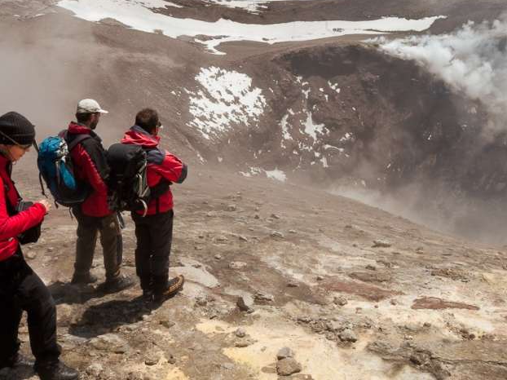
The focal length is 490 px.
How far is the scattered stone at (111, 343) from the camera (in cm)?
481.2
